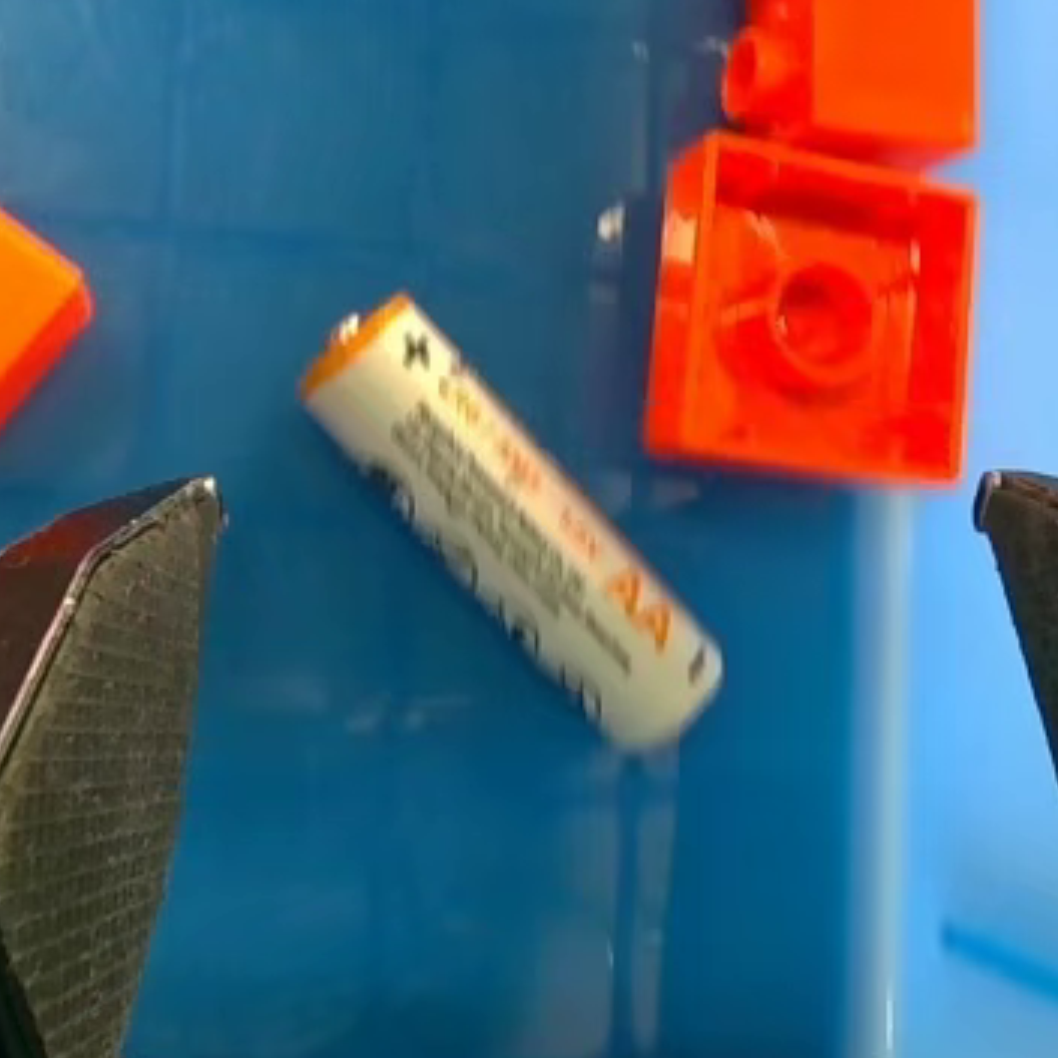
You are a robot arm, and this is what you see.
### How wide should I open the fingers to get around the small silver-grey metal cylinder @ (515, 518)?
0.015 m.

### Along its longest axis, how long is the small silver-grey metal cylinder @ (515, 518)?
0.054 m.

